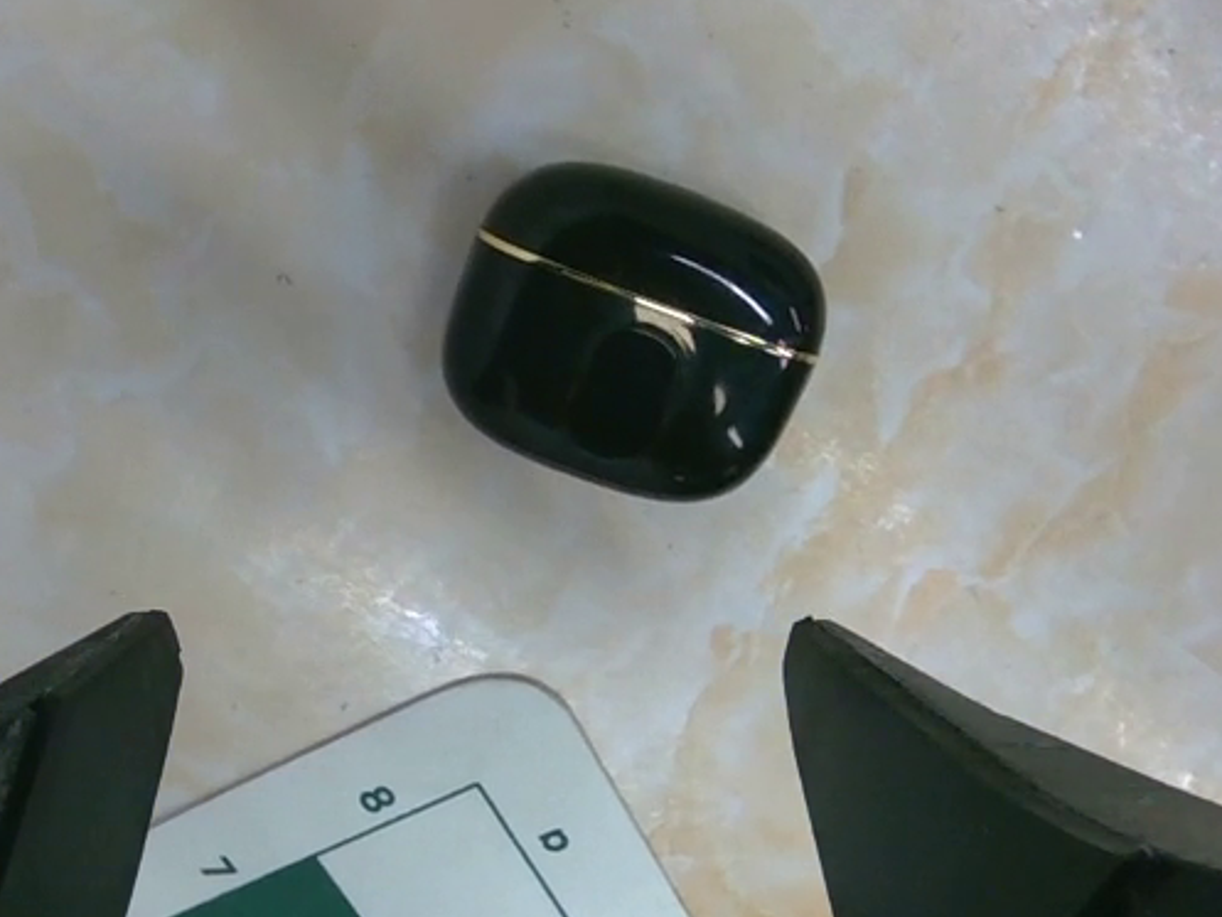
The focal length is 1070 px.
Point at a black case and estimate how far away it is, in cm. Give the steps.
Position in the image: (633, 328)
Opposite edges: (464, 270), (800, 396)
Apparent size = √((800 - 464)² + (396 - 270)²) = 359 px
Actual size ≈ 5.2 cm
Depth = focal length × actual size / apparent size = 1070 × 5.2 / 359 = 15.5 cm
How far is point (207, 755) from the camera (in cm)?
20.5
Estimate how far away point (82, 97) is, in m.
0.16
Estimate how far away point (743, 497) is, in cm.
18.2
